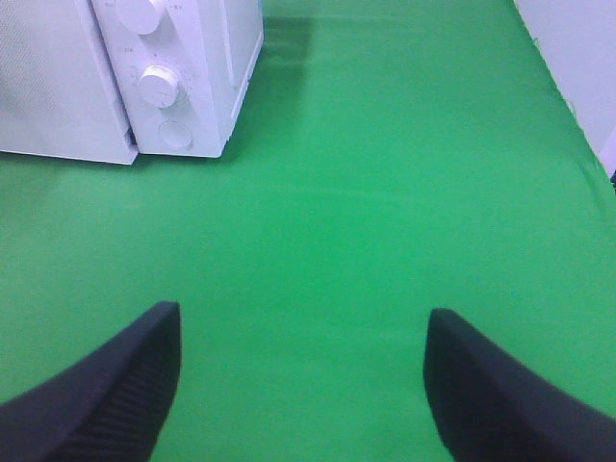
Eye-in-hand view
which nearer pixel <286, 223> or pixel <111, 433> = Pixel <111, 433>
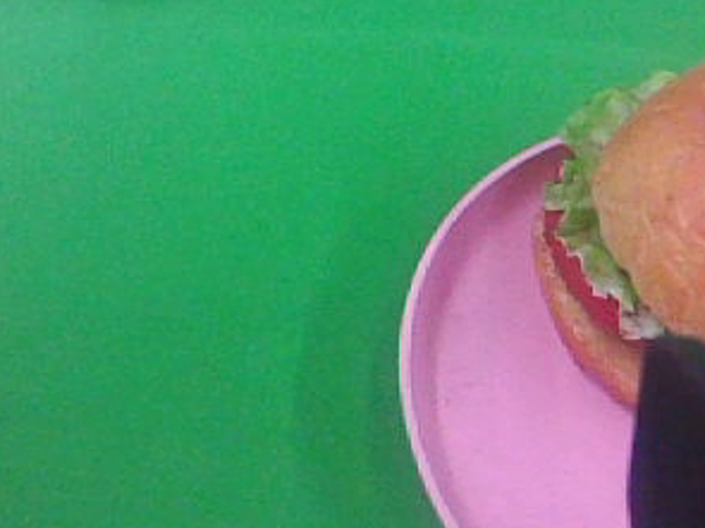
which nearer pixel <612, 13> or pixel <314, 409> = Pixel <314, 409>
